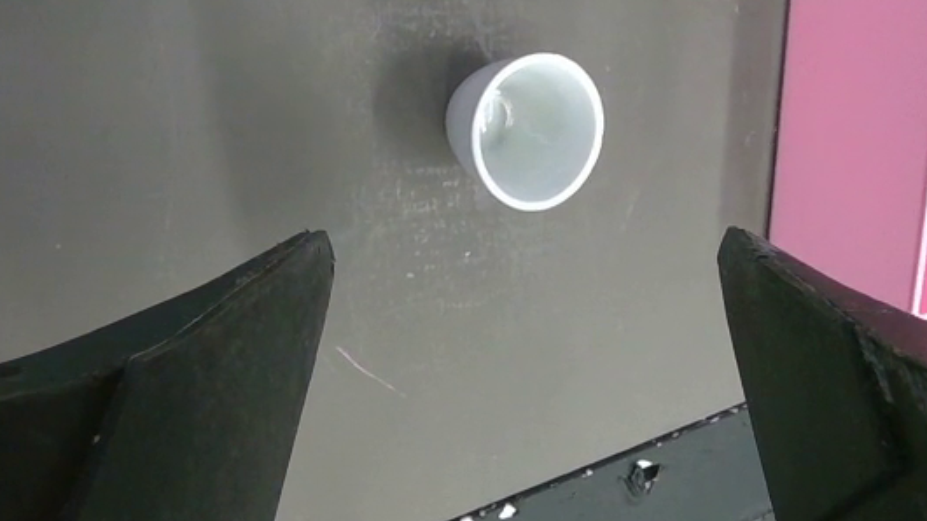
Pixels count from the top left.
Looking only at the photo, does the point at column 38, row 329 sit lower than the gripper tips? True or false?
true
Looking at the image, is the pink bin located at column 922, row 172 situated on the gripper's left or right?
right
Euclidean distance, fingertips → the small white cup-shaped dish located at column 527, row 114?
around 8.6 cm
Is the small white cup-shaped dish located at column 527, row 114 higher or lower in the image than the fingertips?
higher
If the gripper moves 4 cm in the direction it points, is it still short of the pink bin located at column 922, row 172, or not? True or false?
true
